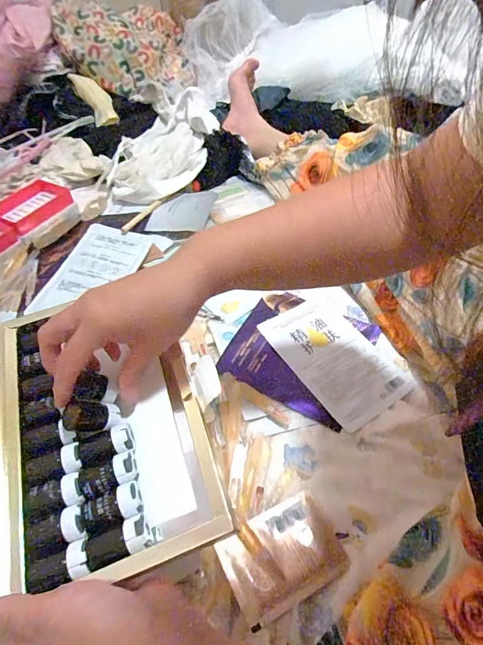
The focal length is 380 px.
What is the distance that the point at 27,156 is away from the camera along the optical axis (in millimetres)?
756

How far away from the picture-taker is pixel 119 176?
2.277 feet

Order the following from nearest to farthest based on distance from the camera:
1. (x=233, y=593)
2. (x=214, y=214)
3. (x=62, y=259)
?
(x=233, y=593), (x=62, y=259), (x=214, y=214)

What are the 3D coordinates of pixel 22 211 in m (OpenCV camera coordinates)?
(-0.361, -0.182, 0.628)

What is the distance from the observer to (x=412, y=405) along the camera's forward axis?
41.3cm

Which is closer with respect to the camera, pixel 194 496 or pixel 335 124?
pixel 194 496

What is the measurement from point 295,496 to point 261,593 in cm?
8.1

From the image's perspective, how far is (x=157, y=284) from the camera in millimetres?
280

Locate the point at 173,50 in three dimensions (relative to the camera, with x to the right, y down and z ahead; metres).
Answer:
(-0.179, -0.714, 1.001)

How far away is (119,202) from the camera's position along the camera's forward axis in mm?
664

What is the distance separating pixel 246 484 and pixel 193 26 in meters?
1.058

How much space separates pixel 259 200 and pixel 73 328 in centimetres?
45.8

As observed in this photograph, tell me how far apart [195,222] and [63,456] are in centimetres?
43.4

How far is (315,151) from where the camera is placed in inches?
24.10

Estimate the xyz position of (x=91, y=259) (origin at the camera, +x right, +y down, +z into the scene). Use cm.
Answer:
(-21.4, -9.0, 54.4)

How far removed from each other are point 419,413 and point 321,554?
178 mm

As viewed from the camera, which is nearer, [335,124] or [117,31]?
[335,124]

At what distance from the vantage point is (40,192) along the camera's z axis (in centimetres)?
65.8

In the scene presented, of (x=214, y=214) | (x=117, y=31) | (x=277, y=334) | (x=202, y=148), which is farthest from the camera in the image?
(x=117, y=31)

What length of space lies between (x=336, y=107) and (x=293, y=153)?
18.1 centimetres

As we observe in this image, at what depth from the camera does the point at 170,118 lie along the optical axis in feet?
2.443

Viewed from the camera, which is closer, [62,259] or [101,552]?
[101,552]

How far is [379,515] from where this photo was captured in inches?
13.85
